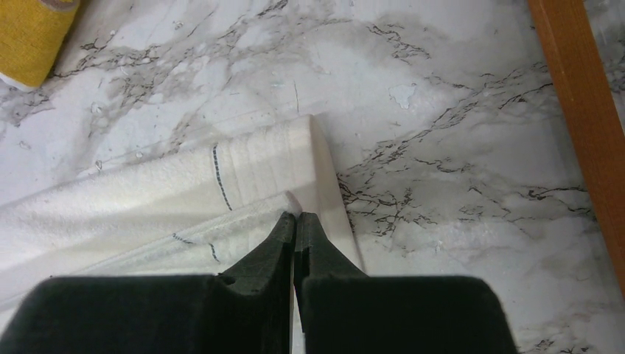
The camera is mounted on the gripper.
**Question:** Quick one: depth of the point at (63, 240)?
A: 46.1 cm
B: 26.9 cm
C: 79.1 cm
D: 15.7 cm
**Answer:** B: 26.9 cm

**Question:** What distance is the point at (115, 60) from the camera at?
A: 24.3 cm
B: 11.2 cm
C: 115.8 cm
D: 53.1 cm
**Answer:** A: 24.3 cm

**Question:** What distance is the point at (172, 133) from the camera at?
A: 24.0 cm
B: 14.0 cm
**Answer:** A: 24.0 cm

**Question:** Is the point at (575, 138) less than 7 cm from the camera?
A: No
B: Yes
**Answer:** A: No

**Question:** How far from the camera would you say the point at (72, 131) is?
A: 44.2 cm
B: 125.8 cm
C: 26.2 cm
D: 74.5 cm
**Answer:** C: 26.2 cm

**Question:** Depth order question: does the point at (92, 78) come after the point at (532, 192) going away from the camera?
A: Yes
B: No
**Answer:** A: Yes

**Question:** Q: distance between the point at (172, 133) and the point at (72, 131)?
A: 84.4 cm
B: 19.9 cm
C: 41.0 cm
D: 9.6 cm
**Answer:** D: 9.6 cm

